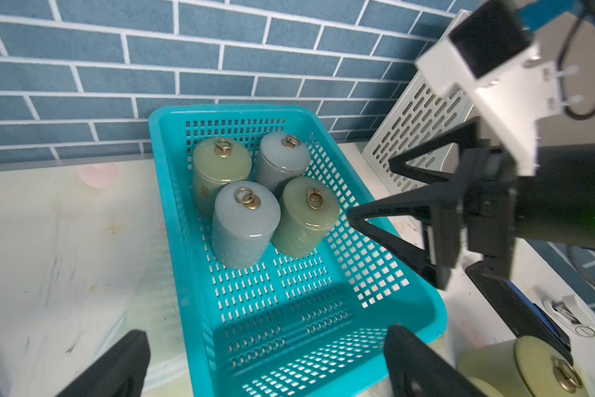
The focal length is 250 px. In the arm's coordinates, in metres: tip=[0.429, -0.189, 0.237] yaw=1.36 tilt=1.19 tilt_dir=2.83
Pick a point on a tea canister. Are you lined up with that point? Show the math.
Tea canister: pixel (245, 218)
Going straight down, the gripper lands at: (210, 387)
Error right in the image ≈ 0.011 m
Error up in the image ≈ 0.139 m
Image right, in the arm's axes = (cos(yaw), sin(yaw)) = (cos(1.36), sin(1.36)) = (0.209, 0.978)
Image up, in the arm's axes = (-sin(yaw), cos(yaw)) = (-0.978, 0.209)
Move = error right × image right + error up × image up = 0.011 × (0.209, 0.978) + 0.139 × (-0.978, 0.209) = (-0.134, 0.040) m
Target = tip + move = (0.429, -0.189) + (-0.134, 0.040) = (0.295, -0.149) m
Distance to move = √((-0.134)² + 0.040²) = 0.140 m
Lined up (within 0.02 m)? 0.140 ≥ 0.02, so no
